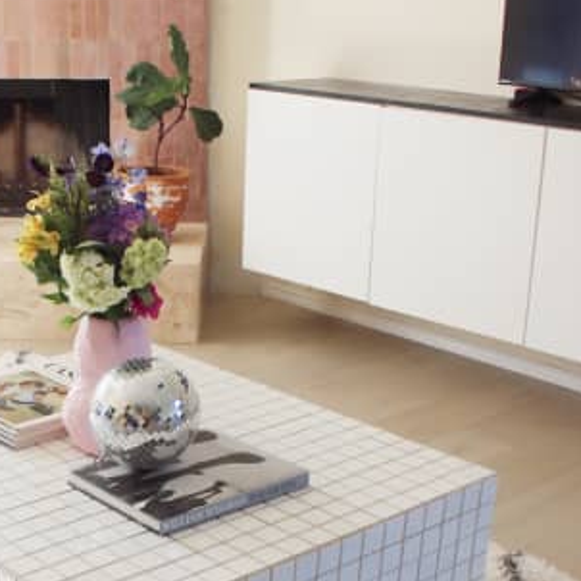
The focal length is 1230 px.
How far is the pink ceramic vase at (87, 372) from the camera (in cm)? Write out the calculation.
Edges: (117, 321), (94, 455)
Real span ≈ 22.3 cm
Span in pixels = sqrt((117 - 94)^2 + (455 - 321)^2) = 136 px
Depth = focal length * real span / span in pixels = 1230 * 22.3 / 136 = 201.7 cm
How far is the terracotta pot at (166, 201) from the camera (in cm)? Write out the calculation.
Edges: (166, 166), (166, 235)
Real span ≈ 22.4 cm
Span in pixels = 235 - 166 = 69 px
Depth = focal length * real span / span in pixels = 1230 * 22.4 / 69 = 399.3 cm
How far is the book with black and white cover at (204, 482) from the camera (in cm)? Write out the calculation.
Edges: (71, 485), (308, 474)
Real span ≈ 36.2 cm
Span in pixels = sqrt((308 - 71)^2 + (485 - 474)^2) = 237 px
Depth = focal length * real span / span in pixels = 1230 * 36.2 / 237 = 187.9 cm
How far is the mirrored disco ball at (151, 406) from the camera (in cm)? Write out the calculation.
Edges: (148, 357), (148, 469)
Real span ≈ 16.7 cm
Span in pixels = 469 - 357 = 112 px
Depth = focal length * real span / span in pixels = 1230 * 16.7 / 112 = 183.4 cm
